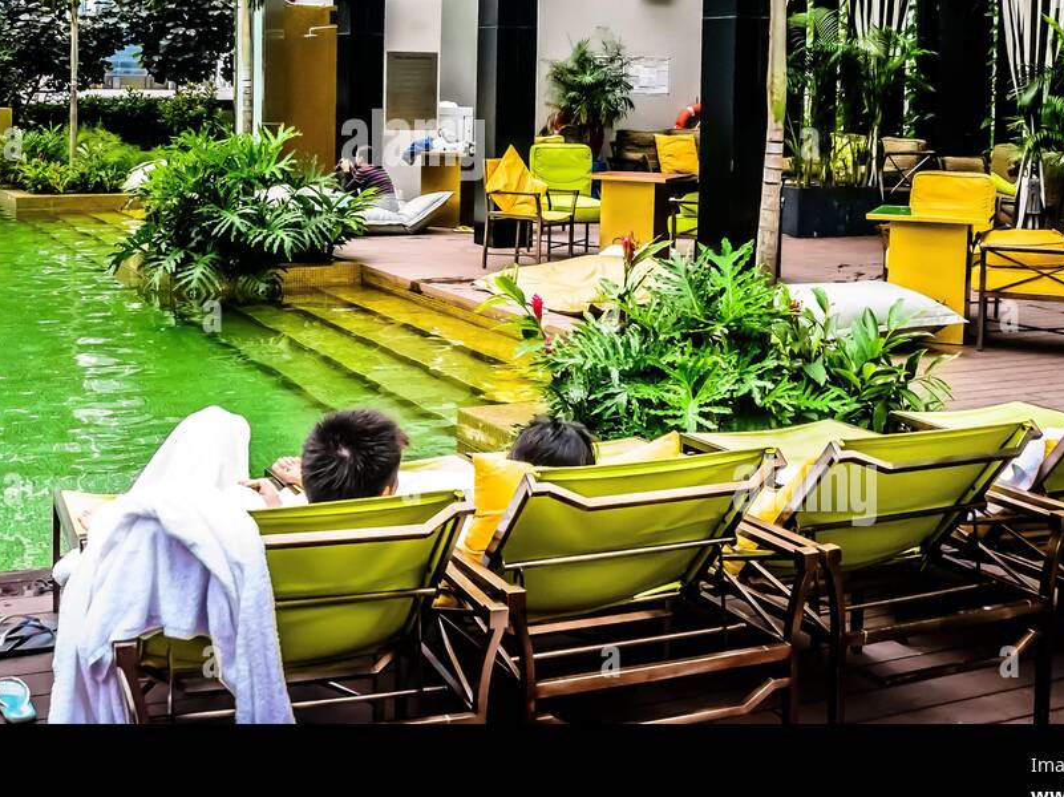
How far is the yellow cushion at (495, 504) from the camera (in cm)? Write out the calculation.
Opposite edges: (516, 461), (463, 548)
True size ~ 25.6 cm
Apparent size = sqrt((516 - 463)**2 + (548 - 461)**2) = 102 px
Focal length ~ 1390 px
Depth = focal length * true size / apparent size = 1390 * 25.6 / 102 = 348.9 cm
